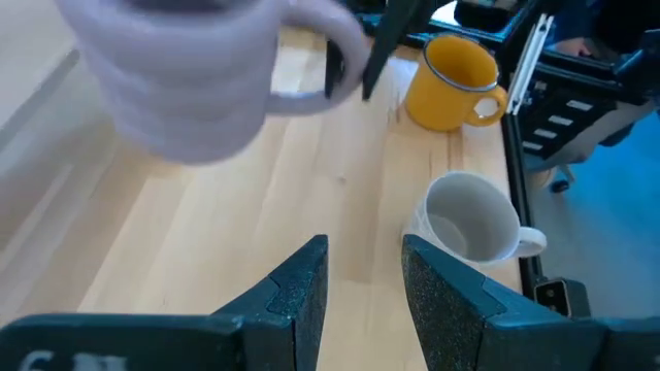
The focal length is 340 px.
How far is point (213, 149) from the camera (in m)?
0.164
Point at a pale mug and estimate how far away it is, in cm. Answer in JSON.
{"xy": [464, 220], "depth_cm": 40.1}
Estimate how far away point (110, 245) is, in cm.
35.4
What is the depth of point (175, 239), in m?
0.369
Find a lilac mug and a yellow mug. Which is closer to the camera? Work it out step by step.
Lilac mug: at (179, 57), depth ≈ 11.7 cm
Yellow mug: at (443, 102), depth ≈ 46.5 cm
Comparison: 11.7 < 46.5
Closer to the camera: lilac mug
